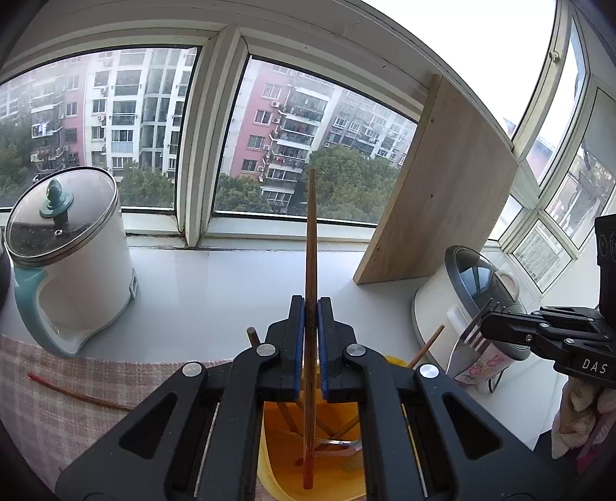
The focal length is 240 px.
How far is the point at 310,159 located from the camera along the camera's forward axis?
41.1 cm

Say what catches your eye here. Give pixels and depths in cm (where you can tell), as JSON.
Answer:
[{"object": "spoon", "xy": [339, 443]}, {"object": "red chopstick", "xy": [73, 394]}, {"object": "white kettle", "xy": [73, 254]}, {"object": "checked cloth", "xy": [48, 421]}, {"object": "metal fork", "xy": [468, 339], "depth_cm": 13.3}, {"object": "brown chopstick", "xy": [310, 270], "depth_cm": 13.6}]

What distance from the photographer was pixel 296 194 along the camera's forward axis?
45.8cm

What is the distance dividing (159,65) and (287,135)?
0.791 ft

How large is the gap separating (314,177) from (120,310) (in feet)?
0.95

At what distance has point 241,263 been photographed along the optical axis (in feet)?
1.29

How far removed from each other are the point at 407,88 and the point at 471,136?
0.18 m

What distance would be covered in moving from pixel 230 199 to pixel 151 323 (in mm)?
254

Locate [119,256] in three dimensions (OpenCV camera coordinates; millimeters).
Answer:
(-219, 15, 211)

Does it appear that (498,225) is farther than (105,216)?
Yes

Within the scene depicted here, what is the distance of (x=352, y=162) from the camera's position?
1.461 feet

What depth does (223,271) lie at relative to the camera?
36.5cm

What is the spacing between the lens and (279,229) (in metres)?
0.46

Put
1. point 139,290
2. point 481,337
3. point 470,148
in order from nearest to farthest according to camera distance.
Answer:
point 481,337 < point 139,290 < point 470,148

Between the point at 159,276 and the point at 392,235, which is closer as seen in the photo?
the point at 159,276

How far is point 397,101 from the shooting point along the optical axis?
0.32 m

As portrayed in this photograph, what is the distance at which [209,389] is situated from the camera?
0.06m

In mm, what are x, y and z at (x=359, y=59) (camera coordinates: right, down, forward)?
(67, -240, 236)
